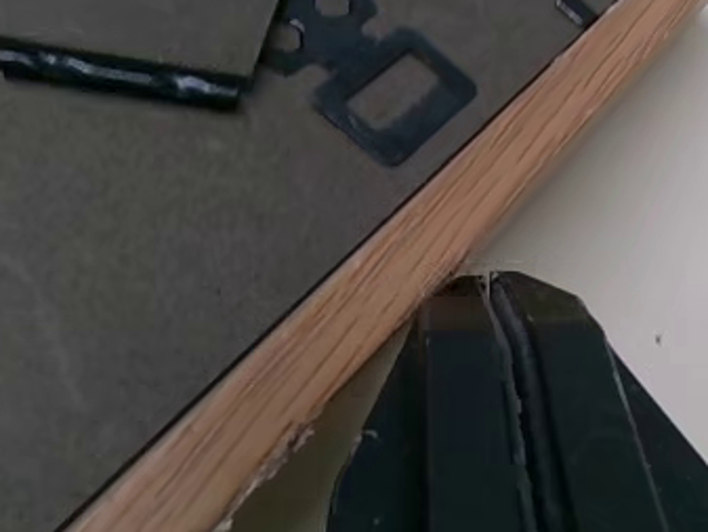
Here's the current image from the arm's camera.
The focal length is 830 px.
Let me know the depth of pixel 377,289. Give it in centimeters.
around 9.5 centimeters

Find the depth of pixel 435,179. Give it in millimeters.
around 104 millimeters

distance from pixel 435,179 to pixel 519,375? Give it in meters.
around 0.037 meters

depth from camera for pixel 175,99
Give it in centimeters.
around 10.2 centimeters

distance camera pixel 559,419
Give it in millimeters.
around 66 millimeters

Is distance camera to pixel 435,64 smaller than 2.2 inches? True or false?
false

